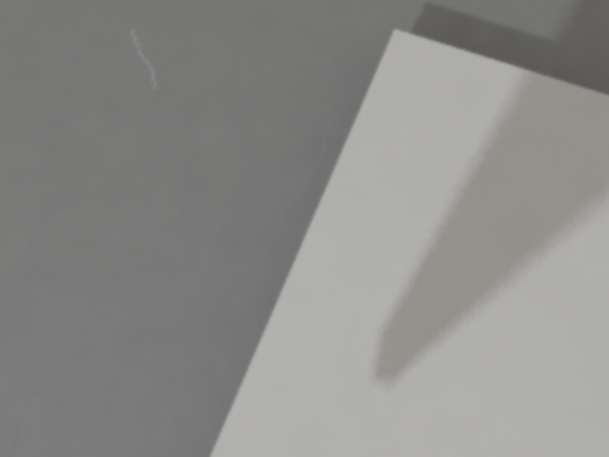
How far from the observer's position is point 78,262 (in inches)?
7.77

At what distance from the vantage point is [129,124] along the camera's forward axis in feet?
0.670

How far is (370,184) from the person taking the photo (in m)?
0.184

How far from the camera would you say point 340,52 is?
0.660ft

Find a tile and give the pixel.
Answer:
(590, 431)

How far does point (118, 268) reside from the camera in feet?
0.642
